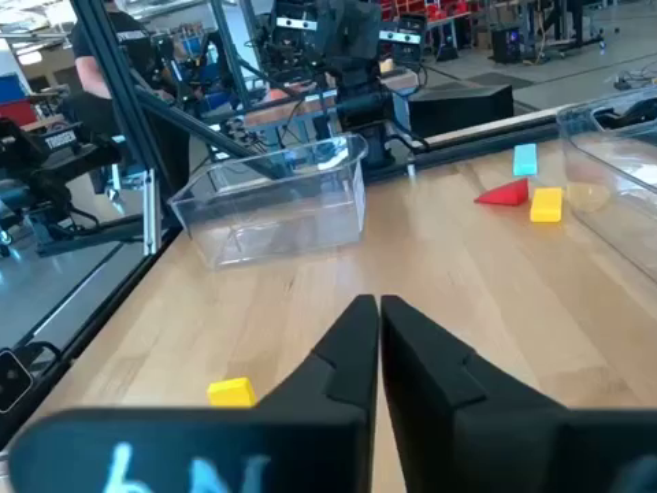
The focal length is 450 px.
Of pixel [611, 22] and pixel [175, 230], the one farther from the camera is pixel [611, 22].
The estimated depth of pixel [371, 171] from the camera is 0.727 m.
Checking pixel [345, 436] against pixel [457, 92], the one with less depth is pixel [345, 436].
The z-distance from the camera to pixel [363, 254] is 0.513 m.
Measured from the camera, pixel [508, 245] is 0.448 m away.
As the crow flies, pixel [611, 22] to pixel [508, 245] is 6.606 m.
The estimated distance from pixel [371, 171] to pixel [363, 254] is 0.253 m.
